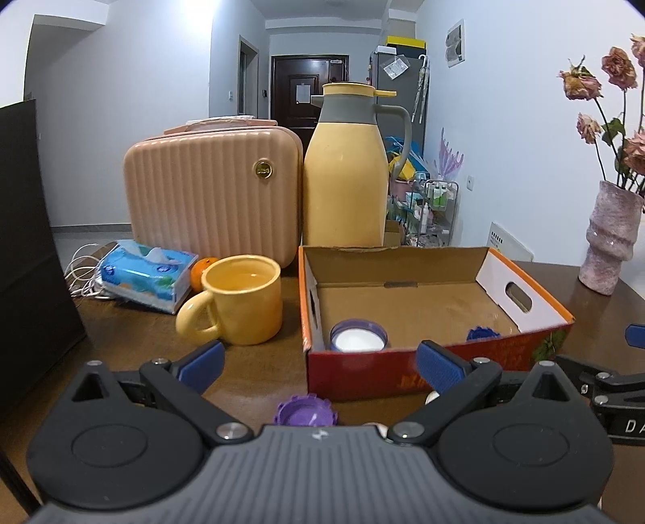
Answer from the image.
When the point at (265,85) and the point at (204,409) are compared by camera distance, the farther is the point at (265,85).
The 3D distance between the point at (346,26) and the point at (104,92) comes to 3.37 metres.
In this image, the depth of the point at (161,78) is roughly 2.10 metres.
